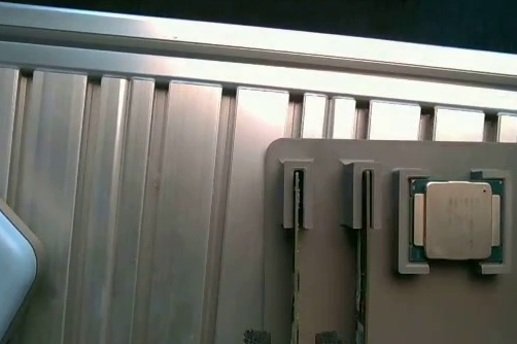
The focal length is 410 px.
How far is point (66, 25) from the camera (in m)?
0.237
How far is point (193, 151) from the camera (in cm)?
24.0
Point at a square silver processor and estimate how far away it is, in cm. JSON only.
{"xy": [458, 207], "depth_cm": 22.2}
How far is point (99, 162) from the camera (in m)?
0.238
